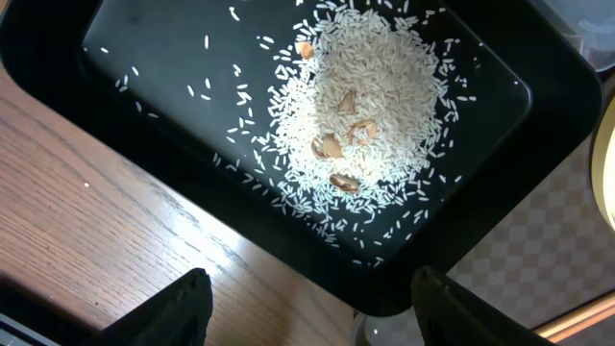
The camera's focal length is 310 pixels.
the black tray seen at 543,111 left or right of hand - right
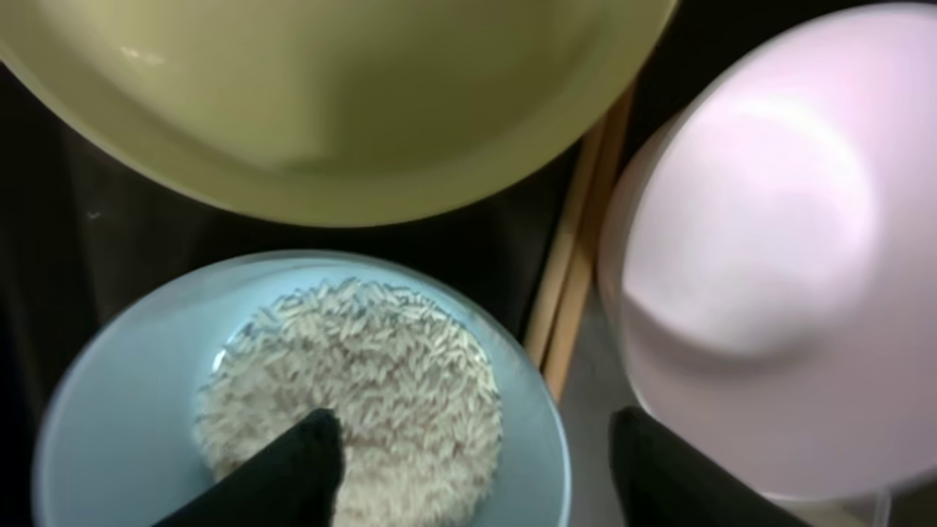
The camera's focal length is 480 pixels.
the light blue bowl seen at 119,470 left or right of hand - left
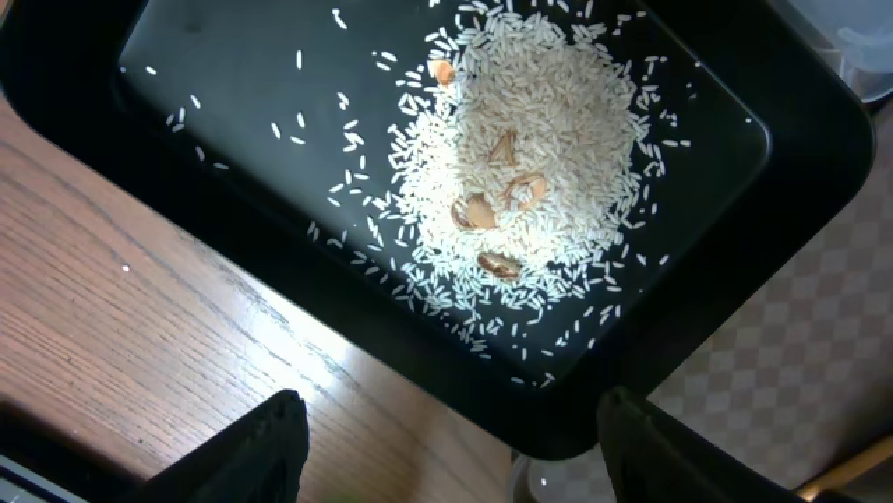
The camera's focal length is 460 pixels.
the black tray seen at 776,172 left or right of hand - right
